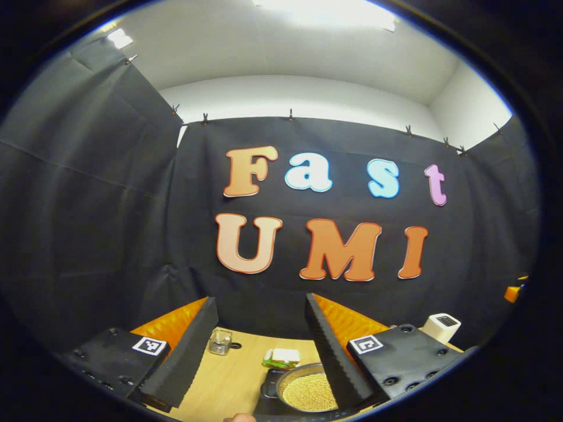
How much farther than the spot at pixel [168, 292] is the spot at pixel [189, 130] from the camera?
(A) 0.18 m (B) 0.39 m (C) 0.26 m (D) 0.57 m
C
Does the spot at pixel [318, 94] appear deeper in the image than the spot at pixel [204, 122]?
(A) Yes (B) No
A
Looking at this photo, what's the depth of the spot at pixel [193, 152]?
(A) 3.85 m (B) 0.99 m (C) 1.95 m (D) 7.61 m
B
Please report the distance between the lens and the spot at pixel [375, 265].
(A) 0.79 m (B) 0.41 m
A
What is the distance between the spot at pixel [189, 130] and the spot at pixel [168, 292], measured point to point?
(A) 1.14 m (B) 0.67 m
A
